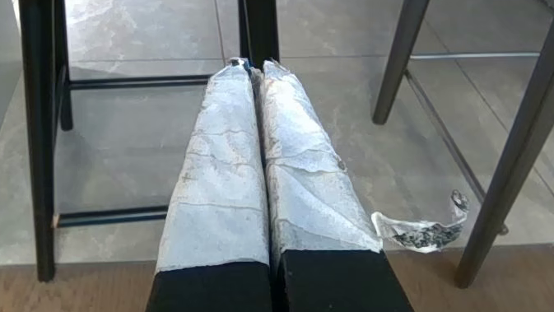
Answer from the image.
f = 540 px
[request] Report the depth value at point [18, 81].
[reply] About 48.6 in.
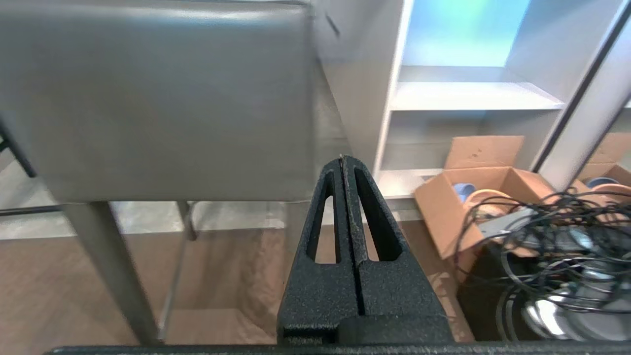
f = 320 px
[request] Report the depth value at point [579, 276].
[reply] About 26.4 in.
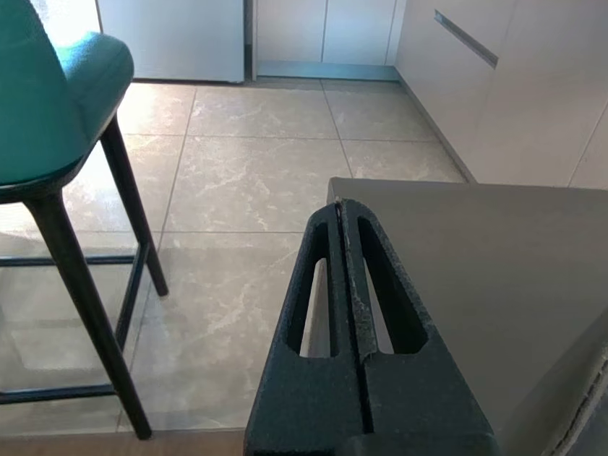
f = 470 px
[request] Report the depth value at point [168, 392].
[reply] About 37.5 in.
